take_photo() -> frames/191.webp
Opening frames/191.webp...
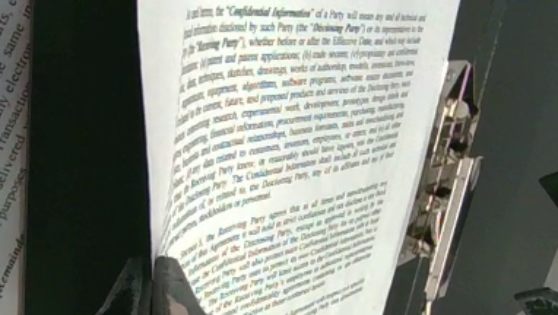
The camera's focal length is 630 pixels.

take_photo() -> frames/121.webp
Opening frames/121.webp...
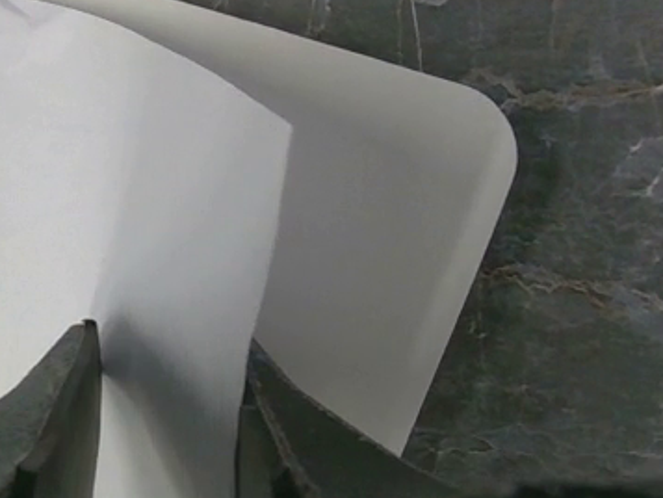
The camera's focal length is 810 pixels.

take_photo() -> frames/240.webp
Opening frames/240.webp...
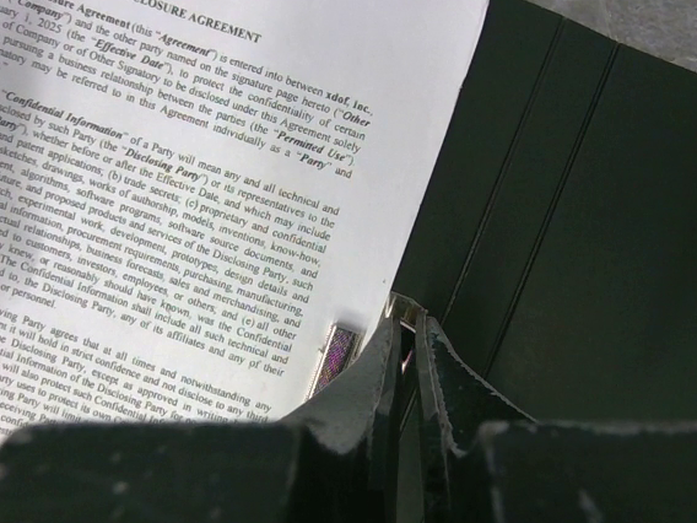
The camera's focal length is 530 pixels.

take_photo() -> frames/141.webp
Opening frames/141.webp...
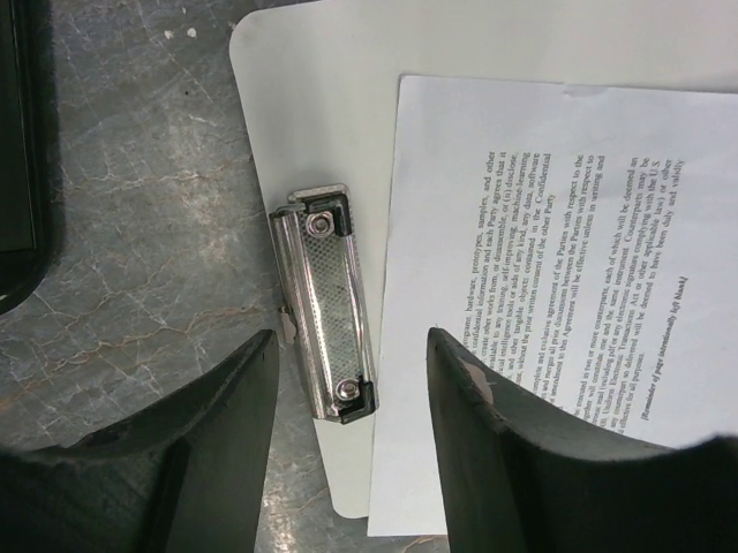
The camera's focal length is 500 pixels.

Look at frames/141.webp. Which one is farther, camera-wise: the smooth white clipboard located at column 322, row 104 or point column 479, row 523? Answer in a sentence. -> Between the smooth white clipboard located at column 322, row 104 and point column 479, row 523, the greater distance from the camera belongs to the smooth white clipboard located at column 322, row 104.
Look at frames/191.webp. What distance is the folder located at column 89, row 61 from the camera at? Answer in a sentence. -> The distance between the lens and the folder located at column 89, row 61 is 5.6 inches.
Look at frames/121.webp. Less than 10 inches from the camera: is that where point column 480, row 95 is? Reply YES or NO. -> YES
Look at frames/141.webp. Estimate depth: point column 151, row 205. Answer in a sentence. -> The camera is separated from point column 151, row 205 by 6.9 inches.
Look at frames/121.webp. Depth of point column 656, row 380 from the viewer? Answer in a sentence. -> Point column 656, row 380 has a depth from the camera of 6.5 inches.
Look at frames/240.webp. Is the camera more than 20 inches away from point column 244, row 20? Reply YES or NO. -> NO
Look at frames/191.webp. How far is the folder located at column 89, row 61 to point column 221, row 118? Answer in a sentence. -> Taking depth into account, the folder located at column 89, row 61 and point column 221, row 118 are 1.9 inches apart.
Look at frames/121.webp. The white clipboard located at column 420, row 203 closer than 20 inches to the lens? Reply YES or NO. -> YES
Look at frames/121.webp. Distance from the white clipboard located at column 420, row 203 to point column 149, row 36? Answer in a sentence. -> The segment joining point column 149, row 36 and the white clipboard located at column 420, row 203 has a length of 2.7 inches.
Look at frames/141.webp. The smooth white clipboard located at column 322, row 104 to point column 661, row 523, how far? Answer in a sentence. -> Measured in 3D, the distance from the smooth white clipboard located at column 322, row 104 to point column 661, row 523 is 6.1 inches.
